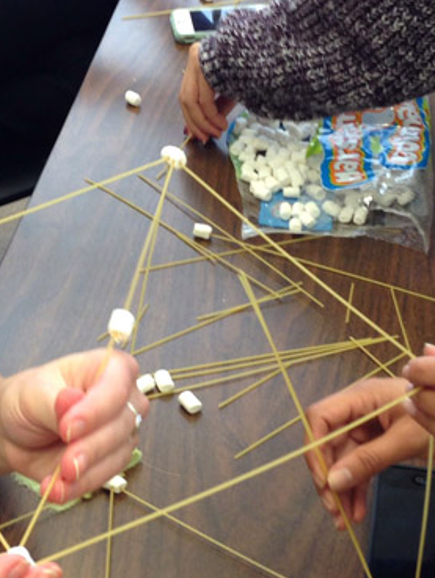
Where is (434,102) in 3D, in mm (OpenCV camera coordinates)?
(255, -220, 1306)

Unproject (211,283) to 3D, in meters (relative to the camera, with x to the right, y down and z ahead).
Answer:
(-0.01, -0.01, 1.05)

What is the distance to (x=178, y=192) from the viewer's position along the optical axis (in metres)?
1.14

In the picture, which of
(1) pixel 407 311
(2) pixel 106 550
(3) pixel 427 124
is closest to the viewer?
(2) pixel 106 550

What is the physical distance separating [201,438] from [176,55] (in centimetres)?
57

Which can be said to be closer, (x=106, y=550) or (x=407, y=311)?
(x=106, y=550)

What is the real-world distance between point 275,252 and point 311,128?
21cm

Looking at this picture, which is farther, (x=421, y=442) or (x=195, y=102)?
(x=195, y=102)

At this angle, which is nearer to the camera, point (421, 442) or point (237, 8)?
point (421, 442)

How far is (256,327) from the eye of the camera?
100 cm

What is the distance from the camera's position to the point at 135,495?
0.87 metres

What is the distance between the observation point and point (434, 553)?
0.84 m

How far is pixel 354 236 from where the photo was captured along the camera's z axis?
1.10 meters

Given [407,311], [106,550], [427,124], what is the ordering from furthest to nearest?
[427,124], [407,311], [106,550]

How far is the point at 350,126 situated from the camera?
4.05ft

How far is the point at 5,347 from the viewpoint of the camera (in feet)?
3.19

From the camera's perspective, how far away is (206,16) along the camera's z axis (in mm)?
1363

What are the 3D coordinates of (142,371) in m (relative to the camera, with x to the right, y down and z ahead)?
(-0.07, 0.07, 0.96)

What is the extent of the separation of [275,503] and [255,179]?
39 cm

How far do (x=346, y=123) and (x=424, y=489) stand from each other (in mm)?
495

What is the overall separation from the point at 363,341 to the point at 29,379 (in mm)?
323

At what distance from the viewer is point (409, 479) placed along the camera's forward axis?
89 cm

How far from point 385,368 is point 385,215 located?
0.20 metres
